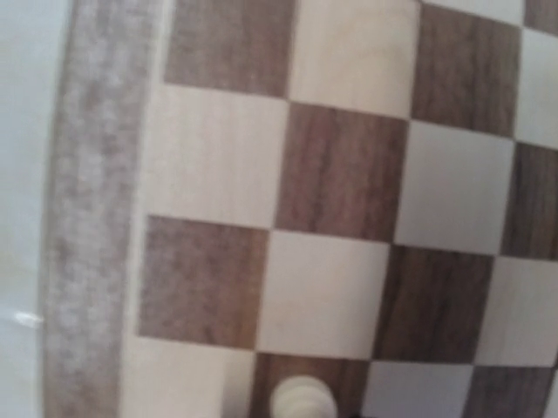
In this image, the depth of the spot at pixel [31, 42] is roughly 0.119 m.
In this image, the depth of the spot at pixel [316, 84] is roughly 0.102 m.
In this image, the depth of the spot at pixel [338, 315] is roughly 0.108 m.
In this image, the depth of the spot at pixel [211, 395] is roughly 0.107 m.
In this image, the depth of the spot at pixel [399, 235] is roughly 0.107 m.
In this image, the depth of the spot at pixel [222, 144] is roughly 0.102 m.
